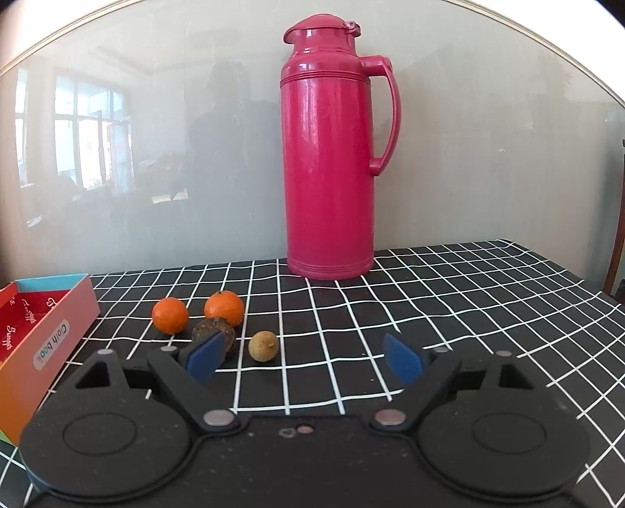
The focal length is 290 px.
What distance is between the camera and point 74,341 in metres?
0.242

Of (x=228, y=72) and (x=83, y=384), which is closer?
(x=83, y=384)

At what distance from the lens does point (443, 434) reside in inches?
1.88

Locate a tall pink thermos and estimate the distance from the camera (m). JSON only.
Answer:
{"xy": [328, 156], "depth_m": 0.349}

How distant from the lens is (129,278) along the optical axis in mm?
421

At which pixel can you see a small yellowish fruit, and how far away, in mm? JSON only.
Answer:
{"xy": [263, 346], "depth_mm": 234}

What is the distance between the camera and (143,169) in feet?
1.406

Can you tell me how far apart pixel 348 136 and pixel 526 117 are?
49.4 cm

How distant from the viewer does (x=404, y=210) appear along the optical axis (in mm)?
503

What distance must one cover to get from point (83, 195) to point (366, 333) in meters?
0.546

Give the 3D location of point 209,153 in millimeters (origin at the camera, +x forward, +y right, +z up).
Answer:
(437, -159, 185)

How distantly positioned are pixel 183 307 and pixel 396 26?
22.48 inches

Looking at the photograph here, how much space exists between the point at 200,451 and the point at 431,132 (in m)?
0.556

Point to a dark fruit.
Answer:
[211,324]

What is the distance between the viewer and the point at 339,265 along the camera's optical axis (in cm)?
39.2

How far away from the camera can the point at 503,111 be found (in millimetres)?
447

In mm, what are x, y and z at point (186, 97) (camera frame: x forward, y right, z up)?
(396, -200, 281)

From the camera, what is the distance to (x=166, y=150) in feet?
1.391

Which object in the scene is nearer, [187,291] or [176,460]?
[176,460]

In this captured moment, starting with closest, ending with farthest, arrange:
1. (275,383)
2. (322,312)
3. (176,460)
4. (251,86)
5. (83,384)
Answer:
(176,460) < (83,384) < (275,383) < (322,312) < (251,86)
